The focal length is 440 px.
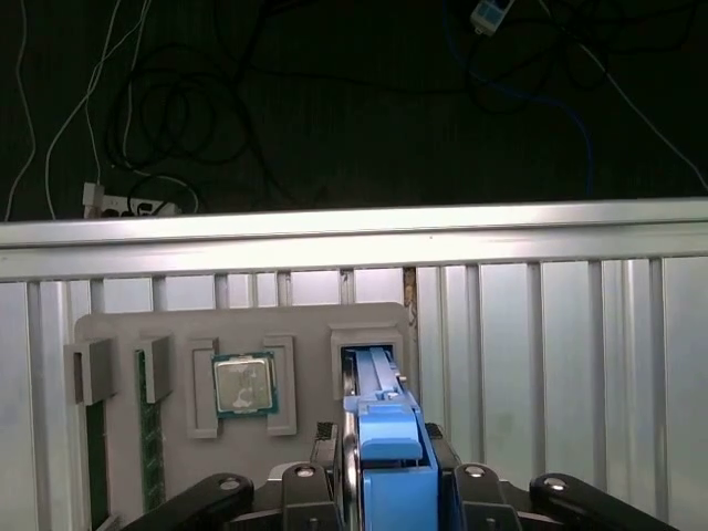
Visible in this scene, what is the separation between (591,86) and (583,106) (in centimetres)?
5.5

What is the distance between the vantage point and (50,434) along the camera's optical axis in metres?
0.274

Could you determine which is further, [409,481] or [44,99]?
[44,99]

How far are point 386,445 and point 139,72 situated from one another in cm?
125.1

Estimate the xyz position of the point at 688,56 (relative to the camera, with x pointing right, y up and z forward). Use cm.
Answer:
(86.0, 55.1, 111.4)

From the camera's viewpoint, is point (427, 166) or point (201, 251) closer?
point (201, 251)

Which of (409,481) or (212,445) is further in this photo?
(212,445)

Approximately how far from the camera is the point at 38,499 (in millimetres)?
274

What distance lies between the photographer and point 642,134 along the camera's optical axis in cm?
111.4

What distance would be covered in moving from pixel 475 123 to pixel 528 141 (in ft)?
0.471

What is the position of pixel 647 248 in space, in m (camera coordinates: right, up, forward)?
(0.189, 0.015, 0.278)

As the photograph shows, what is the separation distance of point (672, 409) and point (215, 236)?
1.029ft

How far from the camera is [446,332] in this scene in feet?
0.911

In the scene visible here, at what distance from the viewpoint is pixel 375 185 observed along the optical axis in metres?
1.097

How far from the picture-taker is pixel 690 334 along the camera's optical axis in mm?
280

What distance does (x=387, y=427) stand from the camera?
0.121 meters

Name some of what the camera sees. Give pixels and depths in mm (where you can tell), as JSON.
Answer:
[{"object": "green memory stick", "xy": [147, 433], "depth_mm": 248}, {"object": "tray", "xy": [300, 322], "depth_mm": 268}, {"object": "disk", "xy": [376, 382]}, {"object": "processor chip", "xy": [245, 384], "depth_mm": 256}]

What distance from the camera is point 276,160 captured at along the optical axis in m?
1.094
